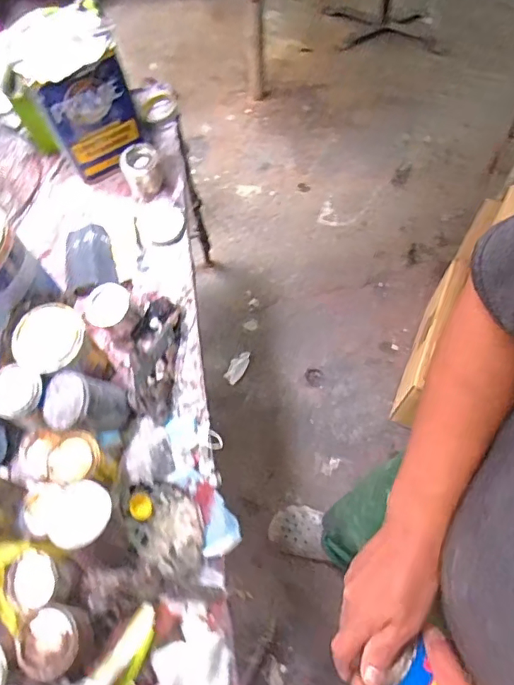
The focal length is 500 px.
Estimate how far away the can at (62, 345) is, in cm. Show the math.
Edge pixels: (11, 354), (105, 354)
Real size ≈ 14.7 cm
Size in the image = 105 - 11 = 94 px
Distance = focal length * real size / size in the image = 500 * 14.7 / 94 = 78.2 cm
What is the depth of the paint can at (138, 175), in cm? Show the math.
Edge pixels: (145, 142), (145, 201)
Real size ≈ 11.8 cm
Size in the image = 201 - 142 = 59 px
Distance = focal length * real size / size in the image = 500 * 11.8 / 59 = 100.0 cm
